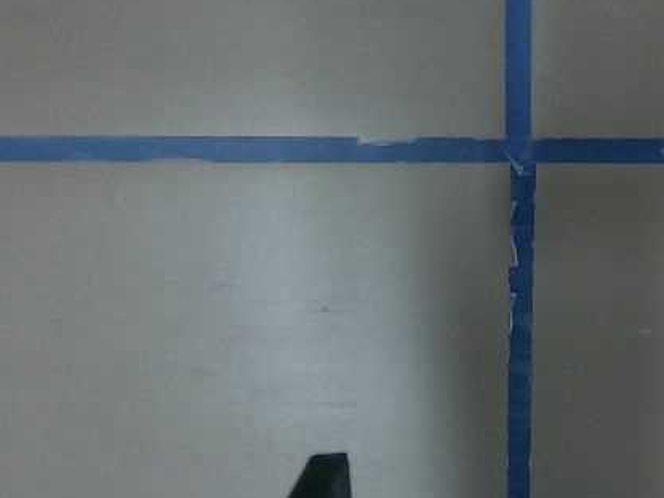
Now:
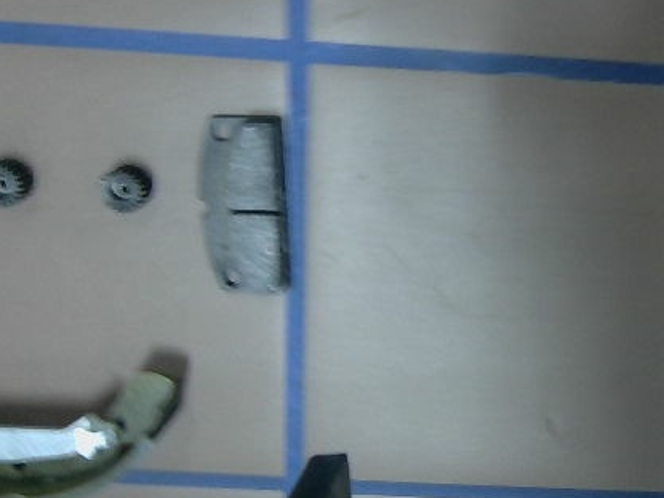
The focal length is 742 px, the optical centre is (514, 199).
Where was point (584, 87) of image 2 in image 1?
[393, 170]
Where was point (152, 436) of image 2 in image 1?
out of view
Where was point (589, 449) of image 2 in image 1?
out of view
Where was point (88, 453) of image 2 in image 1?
out of view
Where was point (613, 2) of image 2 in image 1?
[416, 55]
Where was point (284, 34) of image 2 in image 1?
out of view
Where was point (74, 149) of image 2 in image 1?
out of view
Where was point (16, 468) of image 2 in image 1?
out of view
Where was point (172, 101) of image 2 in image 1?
out of view
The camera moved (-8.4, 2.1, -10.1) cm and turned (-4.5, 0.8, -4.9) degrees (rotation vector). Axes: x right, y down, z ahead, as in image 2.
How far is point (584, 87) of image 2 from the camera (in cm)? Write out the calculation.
Same point in image 1: (393, 170)
Lens distortion: small
Corrected for the turn = (393, 170) rotated by (4.5, -0.8, 4.9) degrees = (387, 100)
Disparity in x = 387 − 584 = -197 px
Pixels from centre = 387 − 514 = -127 px
Depth = (focal length × move right − pixels from centre × move ahead) / disparity = (742 × (-8.4) − (-127) × (-10.1)) / (-197) = (-6232.8 − 1282.7) / (-197) = -7515.5 / (-197) = 38.1 cm
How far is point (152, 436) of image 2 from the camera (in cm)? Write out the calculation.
Same point in image 1: out of view, so can't triangulate
Depth ≈ 41.8 cm
